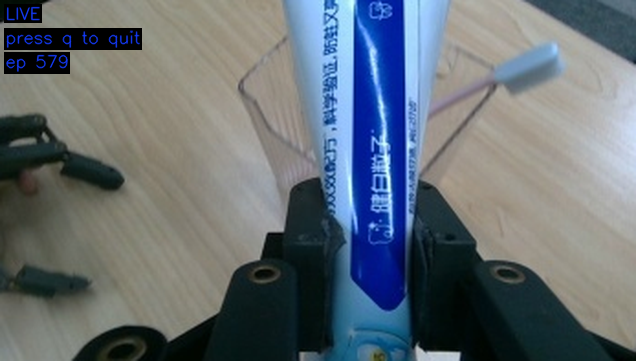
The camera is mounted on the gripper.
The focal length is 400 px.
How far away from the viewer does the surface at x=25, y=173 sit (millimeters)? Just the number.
288

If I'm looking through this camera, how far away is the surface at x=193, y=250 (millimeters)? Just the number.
285

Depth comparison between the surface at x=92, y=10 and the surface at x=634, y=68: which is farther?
surface at x=92, y=10

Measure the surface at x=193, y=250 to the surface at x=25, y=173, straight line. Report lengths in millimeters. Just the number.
134

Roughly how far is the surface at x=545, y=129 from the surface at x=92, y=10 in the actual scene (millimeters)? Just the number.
455

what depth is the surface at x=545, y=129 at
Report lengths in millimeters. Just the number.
320

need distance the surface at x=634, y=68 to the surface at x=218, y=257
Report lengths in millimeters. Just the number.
387

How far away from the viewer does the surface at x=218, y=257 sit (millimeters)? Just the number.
281

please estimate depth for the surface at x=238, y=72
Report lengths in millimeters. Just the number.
366

